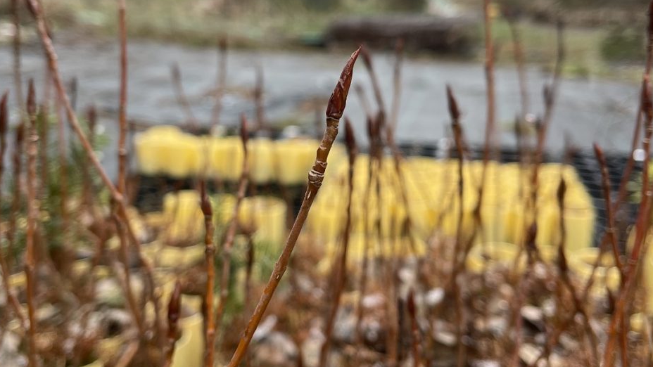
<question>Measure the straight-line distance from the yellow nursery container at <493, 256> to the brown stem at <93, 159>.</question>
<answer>About 0.421 m</answer>
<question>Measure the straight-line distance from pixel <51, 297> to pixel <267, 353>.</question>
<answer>About 0.209 m</answer>
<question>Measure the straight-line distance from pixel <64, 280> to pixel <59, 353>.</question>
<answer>About 0.074 m</answer>
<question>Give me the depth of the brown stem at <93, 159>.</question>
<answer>About 0.712 m</answer>
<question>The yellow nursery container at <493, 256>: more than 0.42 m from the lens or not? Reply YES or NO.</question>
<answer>YES</answer>
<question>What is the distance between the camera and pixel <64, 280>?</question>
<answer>About 0.862 m</answer>
